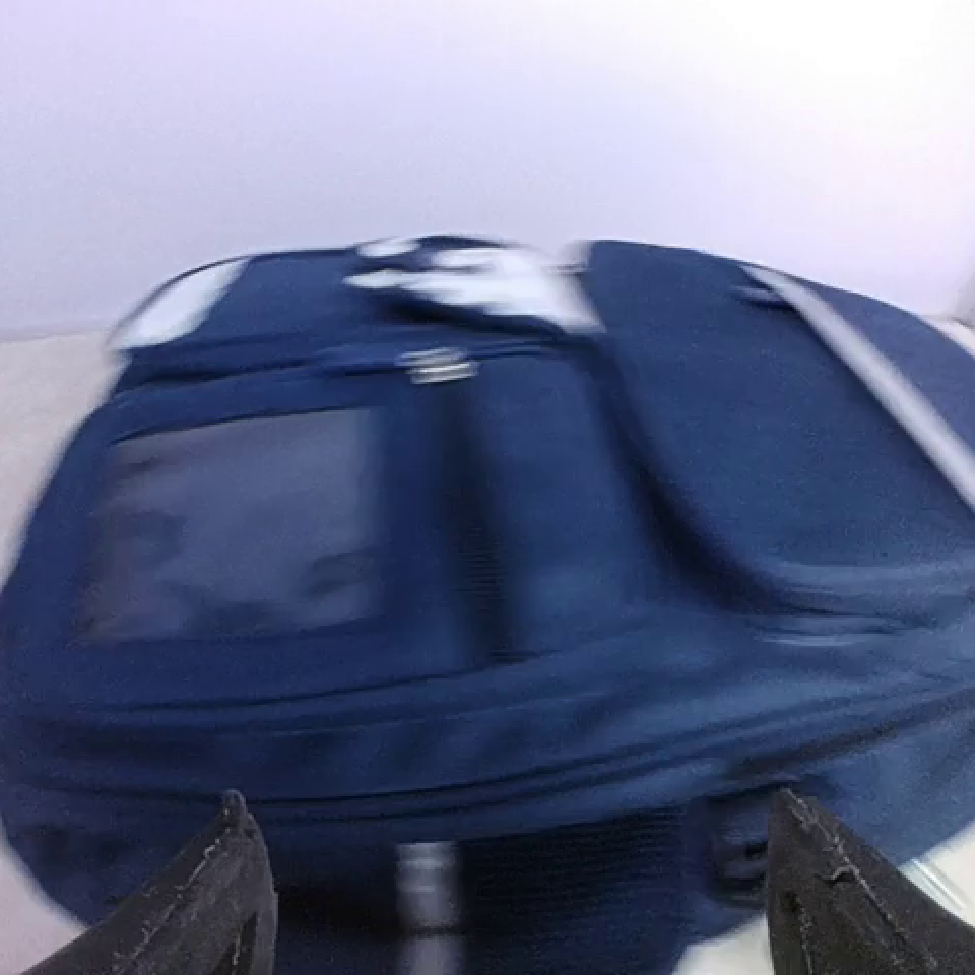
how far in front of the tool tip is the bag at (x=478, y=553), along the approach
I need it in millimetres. 100 millimetres
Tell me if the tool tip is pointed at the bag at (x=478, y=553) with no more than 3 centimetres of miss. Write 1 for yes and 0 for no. 1
